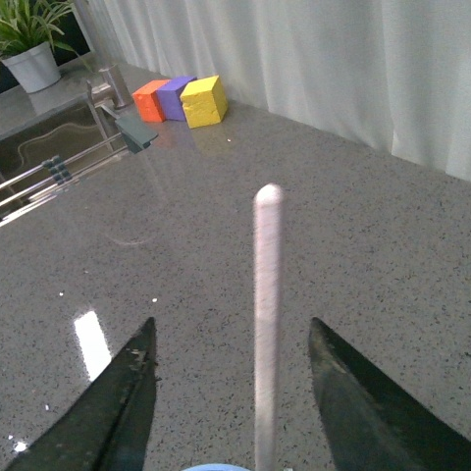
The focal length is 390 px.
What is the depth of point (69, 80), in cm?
128.7
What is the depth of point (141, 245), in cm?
47.4
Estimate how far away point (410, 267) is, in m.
0.33
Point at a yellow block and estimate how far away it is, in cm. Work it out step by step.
Location: (205, 103)
Opposite edges: (199, 80), (209, 123)
Apparent size = sqrt((209 - 199)^2 + (123 - 80)^2) = 44 px
True size ≈ 7.4 cm
Distance from the camera = focal length * true size / apparent size = 390 * 7.4 / 44 = 65.6 cm
